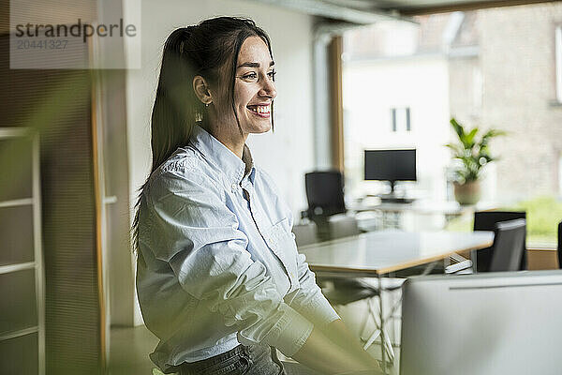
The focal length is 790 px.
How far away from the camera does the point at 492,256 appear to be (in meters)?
3.29

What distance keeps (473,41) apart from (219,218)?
5738 millimetres

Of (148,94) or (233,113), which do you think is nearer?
(233,113)

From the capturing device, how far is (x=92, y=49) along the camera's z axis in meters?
2.30

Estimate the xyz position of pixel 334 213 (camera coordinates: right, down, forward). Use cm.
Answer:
(39, 19, 578)

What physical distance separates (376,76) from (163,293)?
5.88 m

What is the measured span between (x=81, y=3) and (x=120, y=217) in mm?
738

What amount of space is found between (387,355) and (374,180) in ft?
14.0

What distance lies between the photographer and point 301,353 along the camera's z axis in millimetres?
1085

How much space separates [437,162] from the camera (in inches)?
251

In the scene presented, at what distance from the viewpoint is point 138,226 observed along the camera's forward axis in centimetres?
111

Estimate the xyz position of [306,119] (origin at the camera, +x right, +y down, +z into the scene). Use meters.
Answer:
(0.21, -0.56, 6.55)

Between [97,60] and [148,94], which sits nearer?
[148,94]

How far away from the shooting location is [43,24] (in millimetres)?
2275

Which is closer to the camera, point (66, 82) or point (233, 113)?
point (233, 113)

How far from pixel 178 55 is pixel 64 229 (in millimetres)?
1519

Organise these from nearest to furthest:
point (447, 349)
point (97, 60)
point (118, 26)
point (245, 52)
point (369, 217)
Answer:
point (447, 349), point (245, 52), point (97, 60), point (118, 26), point (369, 217)

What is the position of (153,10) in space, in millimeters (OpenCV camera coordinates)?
(-345, -477, 2143)

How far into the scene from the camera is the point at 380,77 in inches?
266

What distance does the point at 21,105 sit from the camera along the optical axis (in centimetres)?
212

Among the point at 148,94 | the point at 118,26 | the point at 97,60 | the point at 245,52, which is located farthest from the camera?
the point at 118,26

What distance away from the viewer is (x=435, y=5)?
650cm

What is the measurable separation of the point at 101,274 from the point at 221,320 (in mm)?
1581
